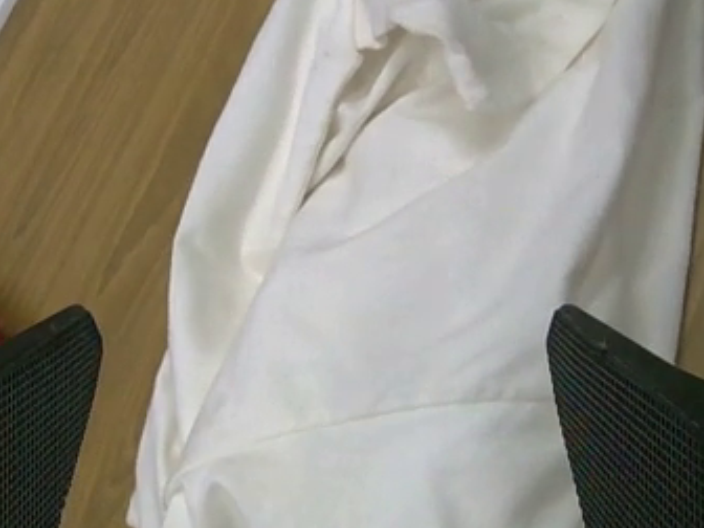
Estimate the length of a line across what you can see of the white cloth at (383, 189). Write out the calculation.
Real size ≈ 19.3 cm
Endpoints: (204, 159), (687, 242)
Size in the image = √((687 − 204)² + (242 − 159)²) = 490 px
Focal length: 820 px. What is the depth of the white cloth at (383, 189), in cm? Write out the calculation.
Depth = focal length × real size / size in the image = 820 × 19.3 / 490 = 32.3 cm
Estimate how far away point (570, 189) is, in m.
0.28
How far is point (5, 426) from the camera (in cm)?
11.0
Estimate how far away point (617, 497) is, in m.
0.11
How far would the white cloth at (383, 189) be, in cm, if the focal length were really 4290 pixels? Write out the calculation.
Depth = focal length × real size / size in the image = 4290 × 19.3 / 490 = 169.0 cm
